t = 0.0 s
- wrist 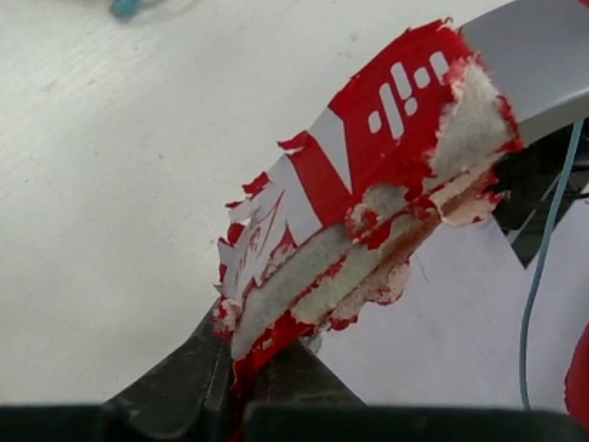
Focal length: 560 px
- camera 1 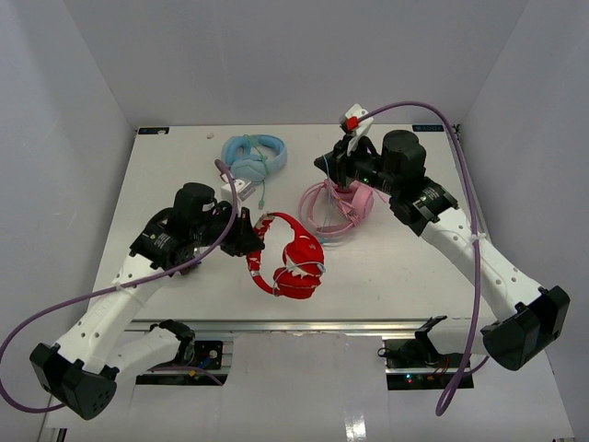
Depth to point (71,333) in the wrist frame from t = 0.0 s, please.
The camera sees point (71,333) in the wrist frame from t = 0.0 s at a depth of 0.334 m.
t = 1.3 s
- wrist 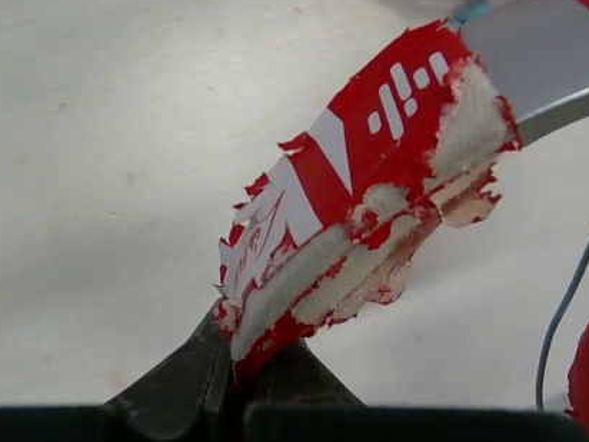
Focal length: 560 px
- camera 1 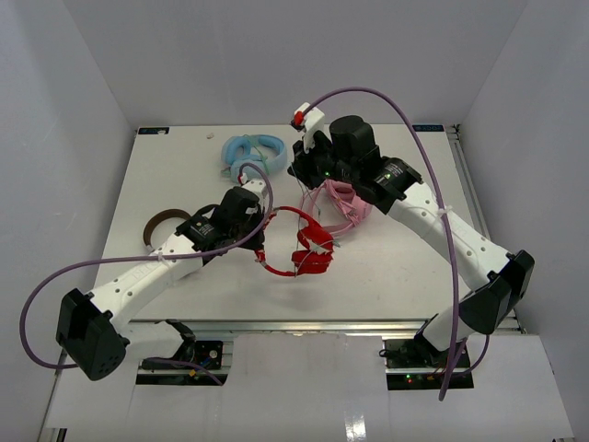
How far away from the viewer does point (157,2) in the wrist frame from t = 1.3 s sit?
Seen from the camera, point (157,2) in the wrist frame from t = 1.3 s lies at a depth of 0.263 m.
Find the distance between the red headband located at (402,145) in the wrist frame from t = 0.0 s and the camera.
The scene depth at the red headband located at (402,145) in the wrist frame from t = 0.0 s is 0.074 m.
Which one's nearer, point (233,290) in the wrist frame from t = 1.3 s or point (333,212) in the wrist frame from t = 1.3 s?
Looking at point (233,290) in the wrist frame from t = 1.3 s and point (333,212) in the wrist frame from t = 1.3 s, what sits nearer the lens is point (333,212) in the wrist frame from t = 1.3 s.
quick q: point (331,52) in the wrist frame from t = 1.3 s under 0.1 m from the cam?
nope
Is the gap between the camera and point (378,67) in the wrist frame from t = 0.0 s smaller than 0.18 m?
yep
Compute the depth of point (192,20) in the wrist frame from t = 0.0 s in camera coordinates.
The scene depth at point (192,20) in the wrist frame from t = 0.0 s is 0.390 m.
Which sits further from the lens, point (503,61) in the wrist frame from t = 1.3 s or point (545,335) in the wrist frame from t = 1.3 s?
Comparing point (503,61) in the wrist frame from t = 1.3 s and point (545,335) in the wrist frame from t = 1.3 s, the more distant object is point (545,335) in the wrist frame from t = 1.3 s.
